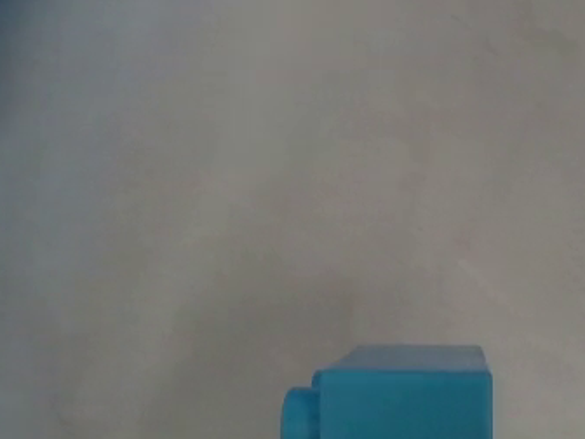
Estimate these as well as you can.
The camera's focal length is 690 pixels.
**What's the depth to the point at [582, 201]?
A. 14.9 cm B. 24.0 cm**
A

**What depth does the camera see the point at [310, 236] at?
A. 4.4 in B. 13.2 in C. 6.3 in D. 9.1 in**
C

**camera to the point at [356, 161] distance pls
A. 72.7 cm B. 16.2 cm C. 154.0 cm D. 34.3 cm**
B

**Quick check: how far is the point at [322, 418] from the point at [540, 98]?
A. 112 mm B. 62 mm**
A

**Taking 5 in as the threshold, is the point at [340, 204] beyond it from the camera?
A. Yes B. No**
A

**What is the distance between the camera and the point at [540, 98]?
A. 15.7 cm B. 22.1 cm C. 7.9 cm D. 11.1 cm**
A

